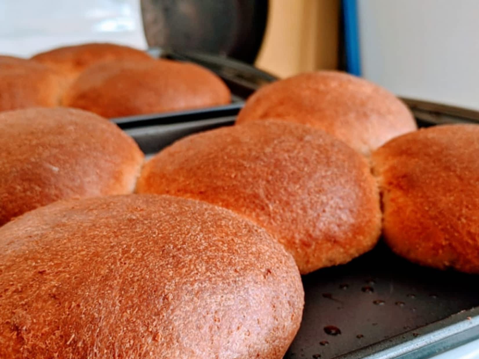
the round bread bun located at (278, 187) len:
3.9 inches
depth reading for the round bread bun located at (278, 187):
13.2 inches
